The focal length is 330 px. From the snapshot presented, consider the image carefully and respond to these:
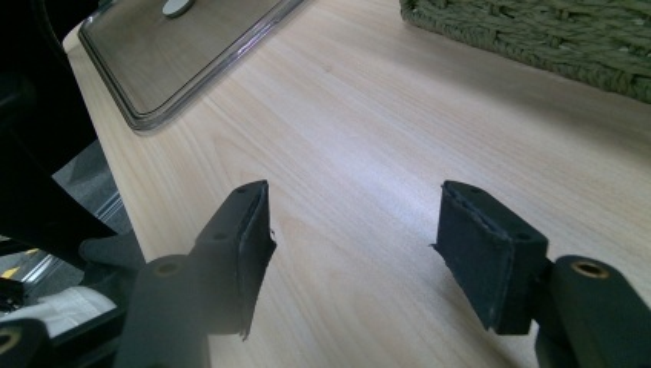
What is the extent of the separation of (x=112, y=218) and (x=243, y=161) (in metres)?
1.266

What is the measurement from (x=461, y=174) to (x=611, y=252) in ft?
0.179

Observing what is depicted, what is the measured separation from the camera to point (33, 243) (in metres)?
0.383

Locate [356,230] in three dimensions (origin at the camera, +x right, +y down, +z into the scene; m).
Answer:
(0.014, 0.021, 0.144)

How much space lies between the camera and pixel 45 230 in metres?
0.385

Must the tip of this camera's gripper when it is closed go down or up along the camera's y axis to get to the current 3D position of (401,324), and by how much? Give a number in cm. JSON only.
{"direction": "down", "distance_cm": 4.4}

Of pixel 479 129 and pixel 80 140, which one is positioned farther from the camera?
pixel 80 140

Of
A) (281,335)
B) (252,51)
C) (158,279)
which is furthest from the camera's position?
(252,51)

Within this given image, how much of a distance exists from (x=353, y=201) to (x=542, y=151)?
0.258 feet

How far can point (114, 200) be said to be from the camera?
1264mm

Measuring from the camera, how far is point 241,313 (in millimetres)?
72

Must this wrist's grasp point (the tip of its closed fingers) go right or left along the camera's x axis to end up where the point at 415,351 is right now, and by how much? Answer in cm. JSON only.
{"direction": "right", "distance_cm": 2.2}

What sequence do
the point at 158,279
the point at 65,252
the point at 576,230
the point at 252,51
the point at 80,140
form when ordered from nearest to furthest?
the point at 158,279 < the point at 576,230 < the point at 252,51 < the point at 65,252 < the point at 80,140

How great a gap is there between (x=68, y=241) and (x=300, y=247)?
0.401m

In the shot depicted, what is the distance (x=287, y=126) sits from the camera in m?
0.192

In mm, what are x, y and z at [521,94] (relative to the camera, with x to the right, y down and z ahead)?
(87, -39, 146)

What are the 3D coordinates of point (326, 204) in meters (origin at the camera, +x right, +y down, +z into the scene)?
(0.001, 0.010, 0.156)

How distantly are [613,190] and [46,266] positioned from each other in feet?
5.389

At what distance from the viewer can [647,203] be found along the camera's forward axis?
0.359 feet

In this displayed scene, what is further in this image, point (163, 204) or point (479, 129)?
point (163, 204)

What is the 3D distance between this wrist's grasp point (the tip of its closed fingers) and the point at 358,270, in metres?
0.037

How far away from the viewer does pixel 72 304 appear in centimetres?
24.0

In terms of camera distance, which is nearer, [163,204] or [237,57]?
[163,204]

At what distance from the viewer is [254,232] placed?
82mm

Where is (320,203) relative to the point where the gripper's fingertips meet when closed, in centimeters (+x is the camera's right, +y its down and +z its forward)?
(-1.1, 0.3, 4.6)

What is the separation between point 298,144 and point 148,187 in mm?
106

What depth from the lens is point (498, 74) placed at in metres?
0.156
